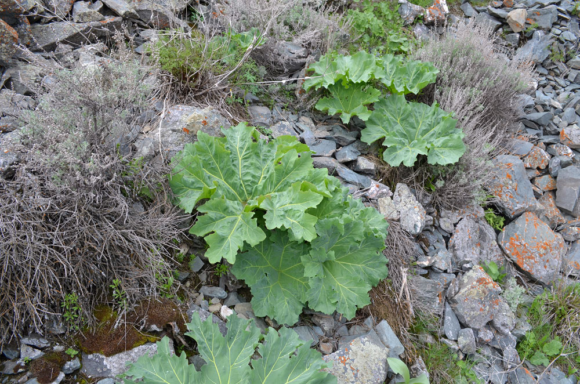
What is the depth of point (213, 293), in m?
2.875
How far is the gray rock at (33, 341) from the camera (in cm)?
226.6
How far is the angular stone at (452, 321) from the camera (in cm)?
356.8
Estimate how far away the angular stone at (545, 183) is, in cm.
495.7
